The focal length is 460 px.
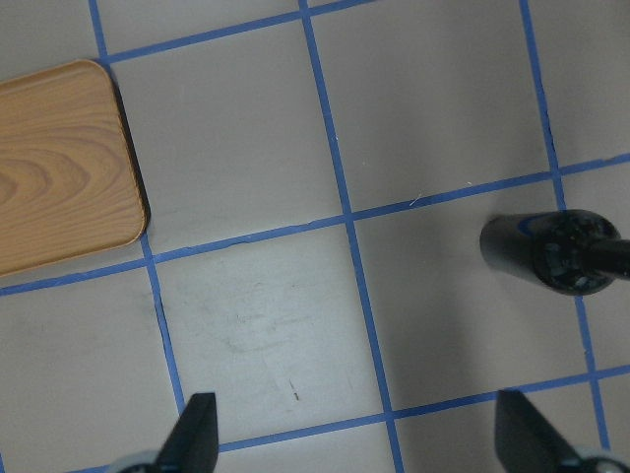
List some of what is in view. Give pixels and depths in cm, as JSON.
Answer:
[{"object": "tray", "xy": [59, 168], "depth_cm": 53.8}]

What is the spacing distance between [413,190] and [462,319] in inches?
6.31

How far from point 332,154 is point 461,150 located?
5.81 inches

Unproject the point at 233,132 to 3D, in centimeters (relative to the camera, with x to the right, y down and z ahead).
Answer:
(-9.8, -12.3, 53.2)

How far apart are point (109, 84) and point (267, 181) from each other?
0.702ft

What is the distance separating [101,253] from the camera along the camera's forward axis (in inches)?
21.39

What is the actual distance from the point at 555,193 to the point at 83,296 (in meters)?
0.567

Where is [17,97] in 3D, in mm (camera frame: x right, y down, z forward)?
(-354, -167, 536)

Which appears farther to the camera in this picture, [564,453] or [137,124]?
[137,124]

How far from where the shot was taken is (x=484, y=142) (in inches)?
20.54

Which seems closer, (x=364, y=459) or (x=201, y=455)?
(x=201, y=455)

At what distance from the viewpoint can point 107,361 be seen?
0.550 m

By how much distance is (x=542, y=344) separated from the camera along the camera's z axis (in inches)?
20.83

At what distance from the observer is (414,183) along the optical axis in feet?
1.728

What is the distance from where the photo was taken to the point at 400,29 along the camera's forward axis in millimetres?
519

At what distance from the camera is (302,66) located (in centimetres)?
52.5

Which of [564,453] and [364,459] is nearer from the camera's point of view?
[564,453]

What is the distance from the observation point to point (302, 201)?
53.2 cm
